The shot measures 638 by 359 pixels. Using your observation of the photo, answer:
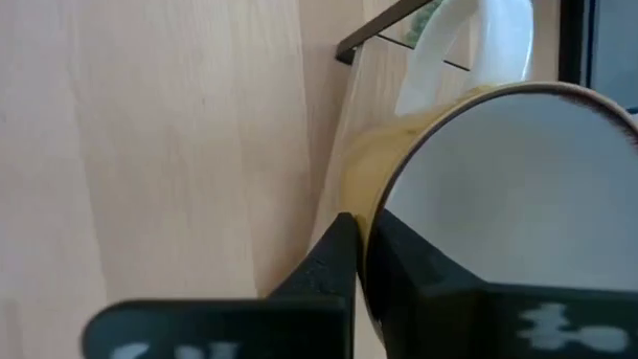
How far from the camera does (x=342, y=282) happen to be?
63mm

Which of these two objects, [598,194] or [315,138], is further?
[315,138]

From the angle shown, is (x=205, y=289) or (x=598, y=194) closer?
(x=598, y=194)

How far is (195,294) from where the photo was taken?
0.23m

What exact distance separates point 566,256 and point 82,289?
10.03 inches

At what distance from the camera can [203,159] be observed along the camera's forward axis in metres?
0.22

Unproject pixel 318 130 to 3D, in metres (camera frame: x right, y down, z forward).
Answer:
(0.000, -0.035, 0.242)

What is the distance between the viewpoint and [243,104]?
0.737ft

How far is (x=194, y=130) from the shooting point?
21.8 centimetres

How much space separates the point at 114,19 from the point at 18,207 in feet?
0.40

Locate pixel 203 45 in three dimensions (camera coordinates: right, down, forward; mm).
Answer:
(-73, -85, 214)

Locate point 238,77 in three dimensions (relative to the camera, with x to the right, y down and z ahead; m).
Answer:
(-0.053, -0.067, 0.222)

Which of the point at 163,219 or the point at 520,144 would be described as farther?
the point at 163,219

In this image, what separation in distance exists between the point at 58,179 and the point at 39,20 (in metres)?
0.09

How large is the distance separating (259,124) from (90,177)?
10.7 centimetres

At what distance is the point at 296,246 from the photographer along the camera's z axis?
246 mm

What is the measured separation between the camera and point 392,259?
0.247 ft

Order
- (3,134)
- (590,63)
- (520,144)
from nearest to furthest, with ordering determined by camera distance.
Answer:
(520,144) → (3,134) → (590,63)

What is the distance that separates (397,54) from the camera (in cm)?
22.4

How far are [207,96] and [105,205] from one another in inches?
3.61

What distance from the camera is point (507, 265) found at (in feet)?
0.41

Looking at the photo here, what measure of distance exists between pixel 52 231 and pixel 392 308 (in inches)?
8.41

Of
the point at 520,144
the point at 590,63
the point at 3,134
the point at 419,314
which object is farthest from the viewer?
the point at 590,63
